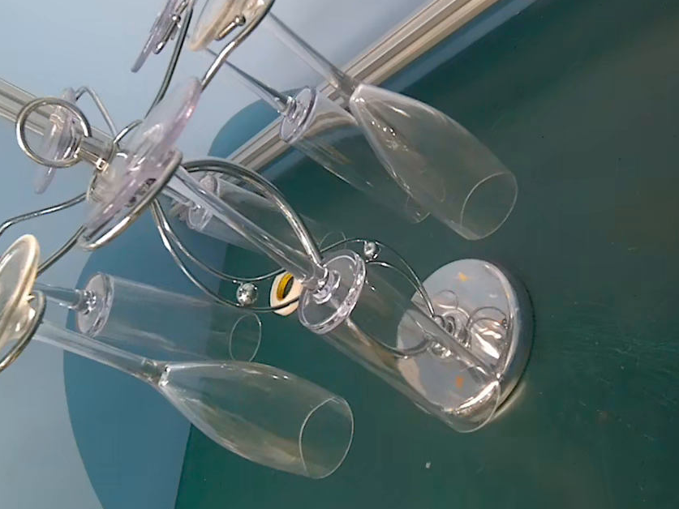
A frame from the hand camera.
The depth of pixel column 208, row 476 is 77cm.
The distance separating pixel column 208, row 476 and pixel column 58, row 374 is roughly 27cm.
The image puts pixel column 7, row 497 at a depth of 75cm.
Between pixel column 450, row 23 and pixel column 541, row 279, the more distant from the lens is pixel column 450, row 23.
Relative to the camera, pixel column 588, row 19 sits at a depth of 53cm.
Comparing pixel column 508, row 283 with pixel column 58, row 374, the nearer to the camera is pixel column 508, row 283.
